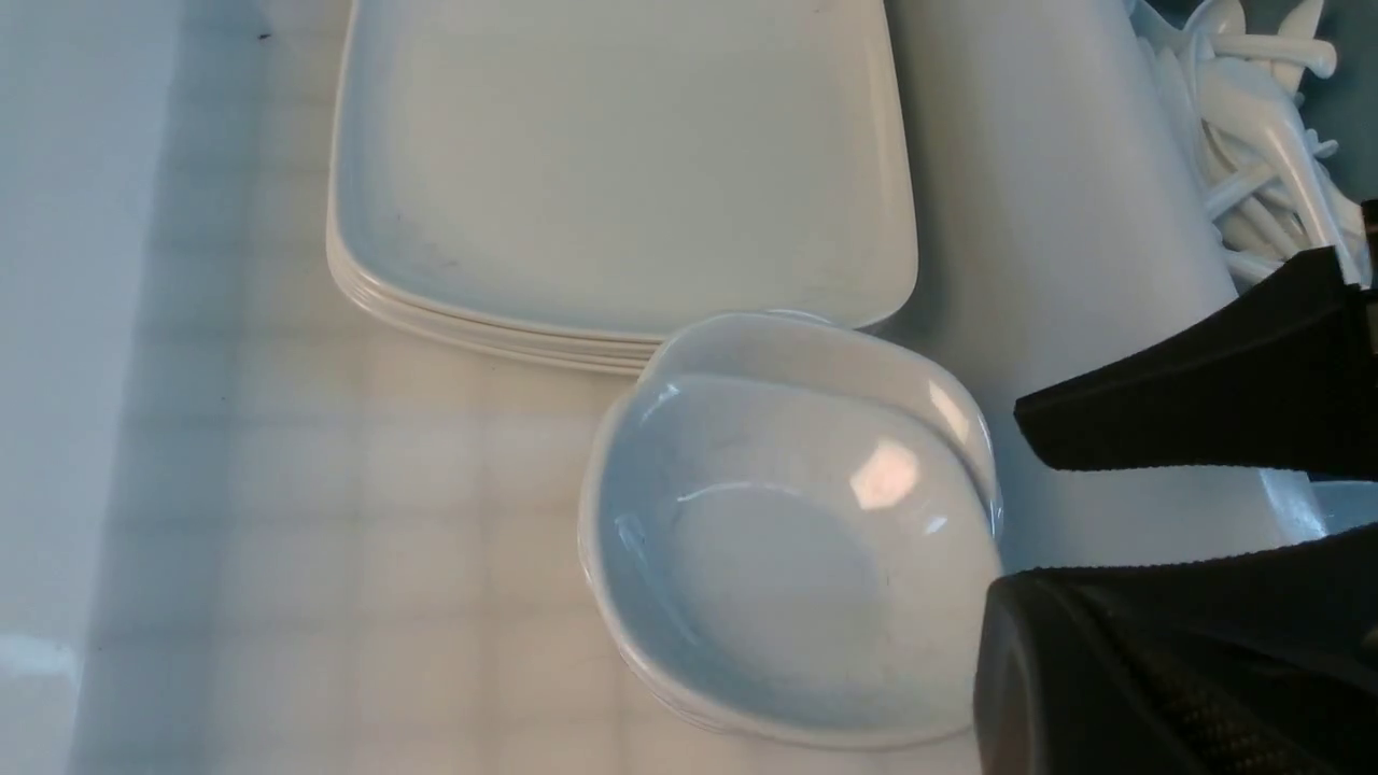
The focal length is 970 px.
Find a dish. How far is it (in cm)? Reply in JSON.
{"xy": [787, 547], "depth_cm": 31.5}
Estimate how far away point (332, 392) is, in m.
0.39
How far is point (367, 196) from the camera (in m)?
0.36
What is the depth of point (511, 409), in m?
0.40
